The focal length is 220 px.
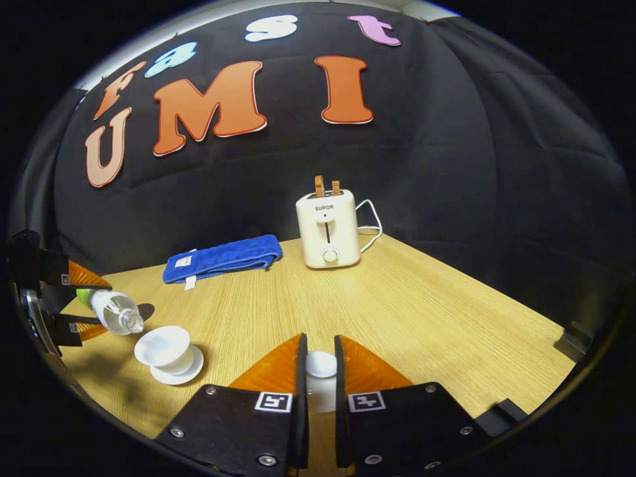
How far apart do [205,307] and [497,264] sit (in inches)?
38.63

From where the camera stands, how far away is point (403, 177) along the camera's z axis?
676mm

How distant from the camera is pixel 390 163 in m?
0.65

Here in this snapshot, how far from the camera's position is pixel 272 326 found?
0.28 meters

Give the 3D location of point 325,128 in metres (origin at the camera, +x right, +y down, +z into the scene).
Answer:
(0.024, -0.383, 0.578)

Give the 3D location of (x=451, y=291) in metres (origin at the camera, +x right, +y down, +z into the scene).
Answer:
(0.220, 0.096, 0.292)

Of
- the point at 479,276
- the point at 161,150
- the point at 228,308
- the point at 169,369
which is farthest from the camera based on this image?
the point at 479,276

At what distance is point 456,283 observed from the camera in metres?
0.31

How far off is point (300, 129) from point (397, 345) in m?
0.65

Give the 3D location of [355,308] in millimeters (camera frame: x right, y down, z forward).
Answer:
(57, 120, 303)

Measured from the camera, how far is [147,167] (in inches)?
19.58

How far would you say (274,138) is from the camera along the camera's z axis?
0.57 m

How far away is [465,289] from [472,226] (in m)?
0.50

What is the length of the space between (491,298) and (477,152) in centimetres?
61.4

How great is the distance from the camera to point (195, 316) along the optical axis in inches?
12.56

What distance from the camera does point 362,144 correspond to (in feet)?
2.01

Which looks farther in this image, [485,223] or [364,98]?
[485,223]

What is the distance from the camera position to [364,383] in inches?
3.05

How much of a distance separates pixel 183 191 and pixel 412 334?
2.358 feet

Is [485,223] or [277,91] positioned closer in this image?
[277,91]

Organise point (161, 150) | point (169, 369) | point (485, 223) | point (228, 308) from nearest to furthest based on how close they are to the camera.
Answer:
point (169, 369) < point (228, 308) < point (161, 150) < point (485, 223)

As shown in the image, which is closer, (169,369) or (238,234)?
(169,369)

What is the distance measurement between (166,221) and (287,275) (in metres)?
0.49
